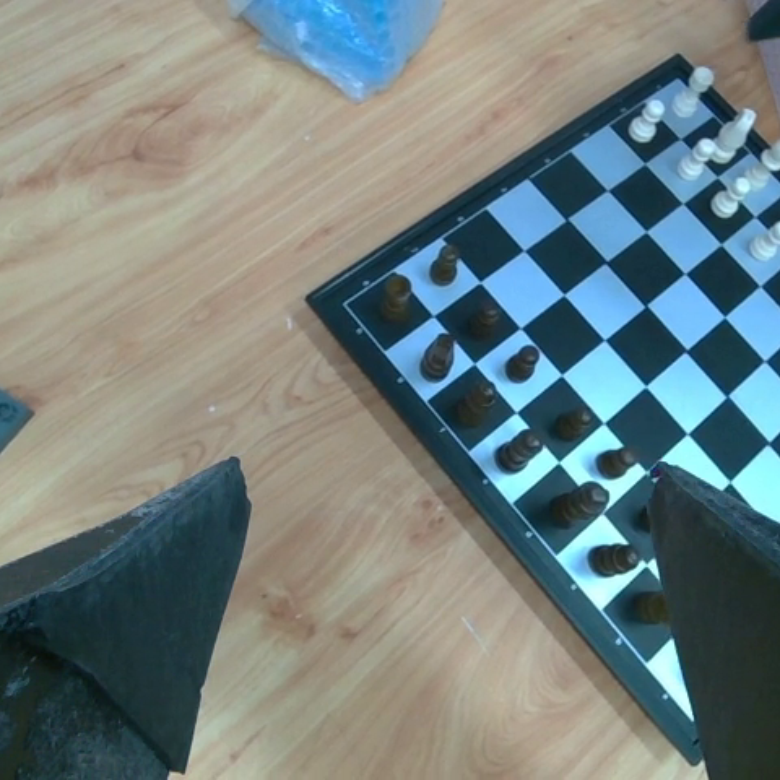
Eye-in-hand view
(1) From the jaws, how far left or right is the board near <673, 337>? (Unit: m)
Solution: Right by 0.131 m
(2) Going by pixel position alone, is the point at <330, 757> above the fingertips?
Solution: No
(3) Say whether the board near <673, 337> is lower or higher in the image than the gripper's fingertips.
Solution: Higher
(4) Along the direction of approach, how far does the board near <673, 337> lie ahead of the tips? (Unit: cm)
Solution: About 21.0 cm
